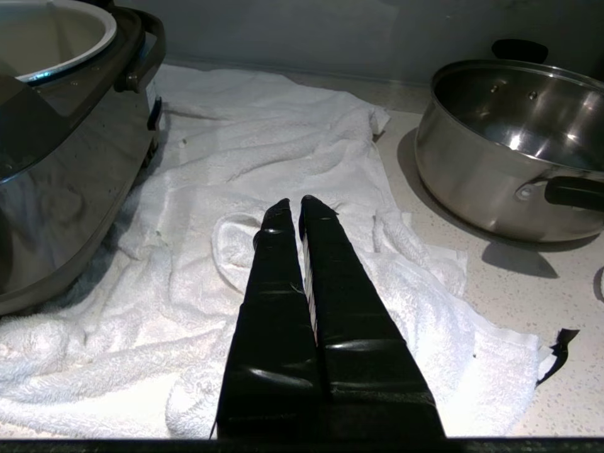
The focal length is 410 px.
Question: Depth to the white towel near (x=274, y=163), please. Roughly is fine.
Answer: 495 millimetres

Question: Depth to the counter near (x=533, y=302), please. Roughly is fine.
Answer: 410 millimetres

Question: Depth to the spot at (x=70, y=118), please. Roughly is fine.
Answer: 263 millimetres

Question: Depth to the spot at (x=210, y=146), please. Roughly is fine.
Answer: 501 millimetres

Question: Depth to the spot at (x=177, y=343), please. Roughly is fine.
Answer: 302 millimetres

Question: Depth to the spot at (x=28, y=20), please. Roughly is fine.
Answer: 419 millimetres

